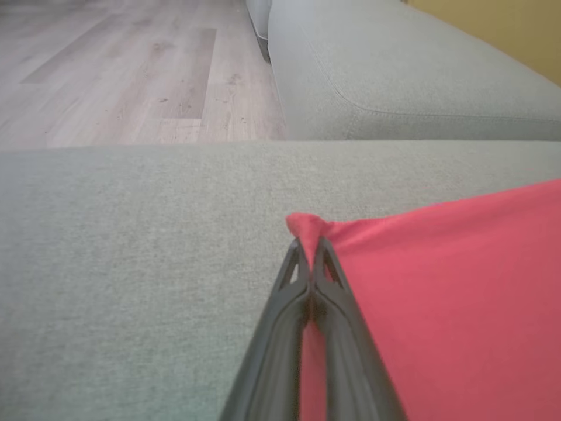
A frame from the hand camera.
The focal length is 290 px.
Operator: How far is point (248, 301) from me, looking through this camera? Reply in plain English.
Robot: The camera is separated from point (248, 301) by 5.6 in.
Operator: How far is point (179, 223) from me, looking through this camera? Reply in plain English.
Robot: The camera is separated from point (179, 223) by 7.2 in.
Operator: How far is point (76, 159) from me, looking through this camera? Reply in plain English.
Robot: The camera is separated from point (76, 159) by 9.9 in.
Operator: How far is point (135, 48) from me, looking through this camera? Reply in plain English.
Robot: The camera is separated from point (135, 48) by 59.8 in.
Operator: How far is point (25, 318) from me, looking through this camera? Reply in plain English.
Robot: The camera is separated from point (25, 318) by 5.4 in.
